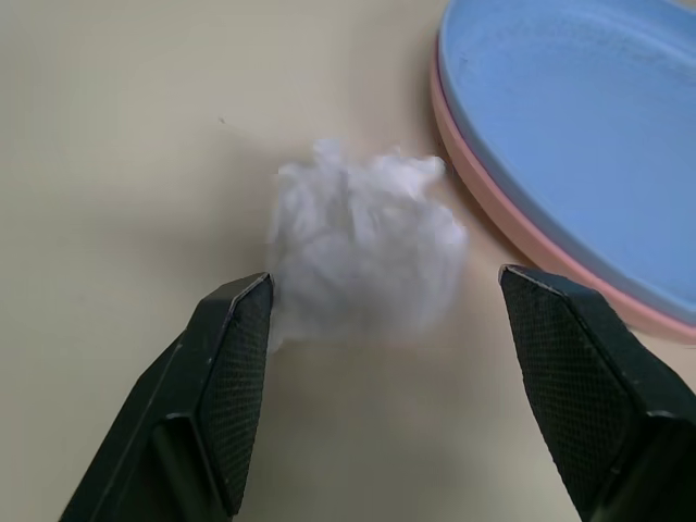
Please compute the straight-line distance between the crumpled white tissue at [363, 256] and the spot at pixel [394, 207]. About 0.6 inches.
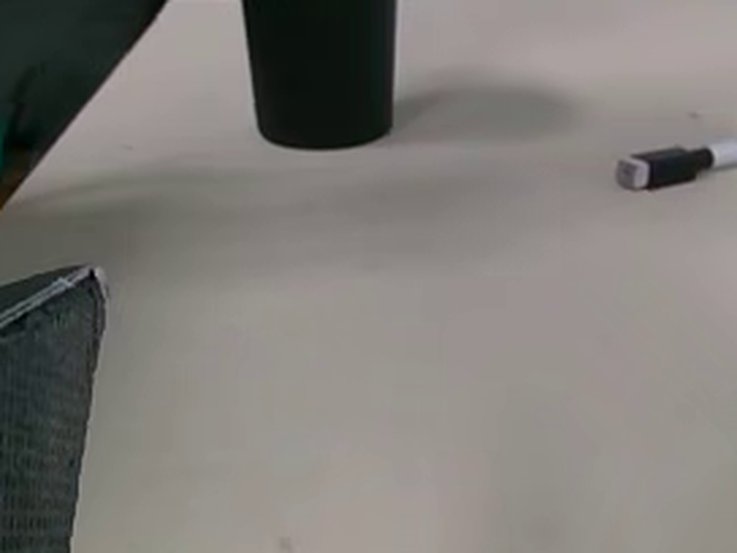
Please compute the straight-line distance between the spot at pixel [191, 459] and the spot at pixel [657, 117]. About 11.7 inches.
